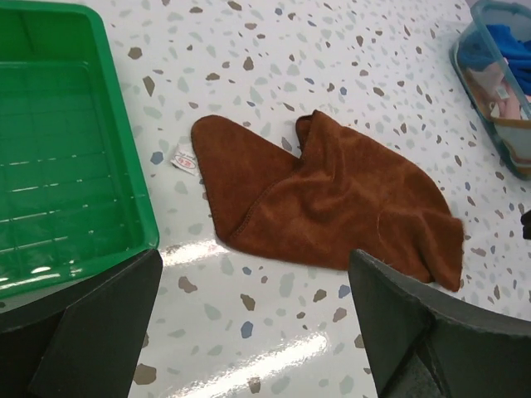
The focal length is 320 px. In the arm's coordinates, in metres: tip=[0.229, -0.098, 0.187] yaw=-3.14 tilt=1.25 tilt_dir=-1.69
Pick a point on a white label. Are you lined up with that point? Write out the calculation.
White label: pixel (185, 161)
Where the gripper would land, going straight down: (193, 294)
Offset right in the picture ≈ -0.021 m
Offset up in the picture ≈ 0.138 m
Picture right, in the arm's axes = (cos(yaw), sin(yaw)) = (cos(-3.14), sin(-3.14)) = (-1.000, -0.002)
Picture up, in the arm's axes = (-sin(yaw), cos(yaw)) = (0.002, -1.000)
Move = offset right × picture right + offset up × picture up = -0.021 × (-1.000, -0.002) + 0.138 × (0.002, -1.000) = (0.021, -0.138) m
Target = tip + move = (0.229, -0.098) + (0.021, -0.138) = (0.250, -0.236) m
Length of the move = √(0.021² + (-0.138)²) = 0.140 m
Lined up (within 0.02 m)? 0.140 ≥ 0.02, so no
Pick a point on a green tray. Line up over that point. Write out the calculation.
Green tray: pixel (76, 211)
Where the gripper would land, going straight down: (193, 294)
Offset right in the picture ≈ -0.111 m
Offset up in the picture ≈ 0.067 m
Picture right, in the arm's axes = (cos(yaw), sin(yaw)) = (cos(-3.14), sin(-3.14)) = (-1.000, -0.002)
Picture up, in the arm's axes = (-sin(yaw), cos(yaw)) = (0.002, -1.000)
Move = offset right × picture right + offset up × picture up = -0.111 × (-1.000, -0.002) + 0.067 × (0.002, -1.000) = (0.111, -0.067) m
Target = tip + move = (0.229, -0.098) + (0.111, -0.067) = (0.340, -0.165) m
Length of the move = √(0.111² + (-0.067)²) = 0.130 m
Lined up before the move (within 0.02 m)? 0.130 ≥ 0.02, so no
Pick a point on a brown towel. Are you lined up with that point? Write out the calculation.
Brown towel: pixel (351, 195)
Where the gripper would land, going straight down: (193, 294)
Offset right in the picture ≈ 0.175 m
Offset up in the picture ≈ 0.123 m
Picture right, in the arm's axes = (cos(yaw), sin(yaw)) = (cos(-3.14), sin(-3.14)) = (-1.000, -0.002)
Picture up, in the arm's axes = (-sin(yaw), cos(yaw)) = (0.002, -1.000)
Move = offset right × picture right + offset up × picture up = 0.175 × (-1.000, -0.002) + 0.123 × (0.002, -1.000) = (-0.175, -0.123) m
Target = tip + move = (0.229, -0.098) + (-0.175, -0.123) = (0.054, -0.221) m
Length of the move = √((-0.175)² + (-0.123)²) = 0.214 m
Lined up (within 0.02 m)? 0.214 ≥ 0.02, so no
